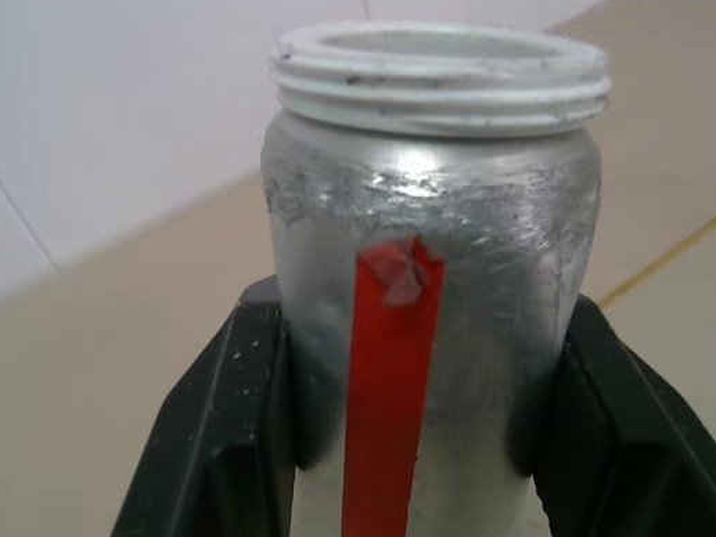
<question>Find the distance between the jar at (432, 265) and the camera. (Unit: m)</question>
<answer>0.06 m</answer>
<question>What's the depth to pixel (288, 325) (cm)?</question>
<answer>7 cm</answer>
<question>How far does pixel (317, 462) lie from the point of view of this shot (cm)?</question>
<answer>8 cm</answer>
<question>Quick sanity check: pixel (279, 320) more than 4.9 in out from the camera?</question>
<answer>No</answer>
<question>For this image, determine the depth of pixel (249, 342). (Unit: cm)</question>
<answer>7 cm</answer>
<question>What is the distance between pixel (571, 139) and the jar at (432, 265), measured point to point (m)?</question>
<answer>0.02 m</answer>
